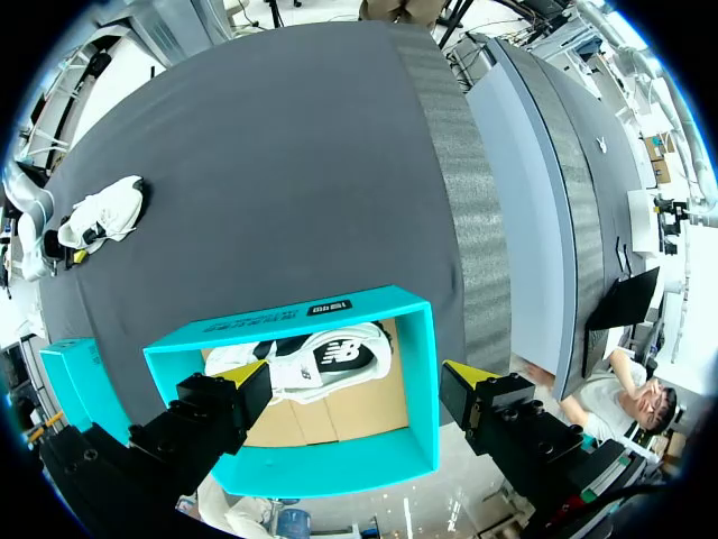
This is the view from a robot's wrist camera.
Question: Compute the depth of the dark logo seen at (341, 354) in camera coordinates.
Answer: About 324mm.

Question: Depth reading at the teal cardboard shoebox seen at (414, 382)?
Answer: Estimated at 327mm.

Question: If I'm looking through this camera, how far away is the point at (300, 445)?
Answer: 378mm from the camera.

Question: Report the depth value at the point at (296, 437).
Answer: It's 377mm away.

Question: Report the depth value at the point at (476, 283).
Answer: I'd estimate 403mm.

Question: Estimate, in the real 3D scene, the distance from the point at (296, 437) to the point at (379, 307).
Answer: Looks like 339mm.

